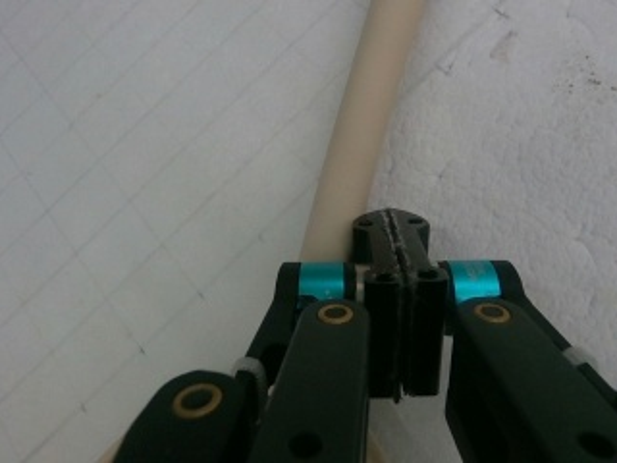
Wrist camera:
What's the z-distance of point (338, 290) from the camera, in inches? Just the number. 3.1
What's the distance from my viewpoint to point (492, 191), in inches? Just the number. 4.2
Estimate, in the real 3D scene, the distance from point (4, 402) to point (548, 153). I need it in inches. Just the number. 6.9
From where this photo was taken, how far away is point (548, 153), in inches? Just the number. 4.1
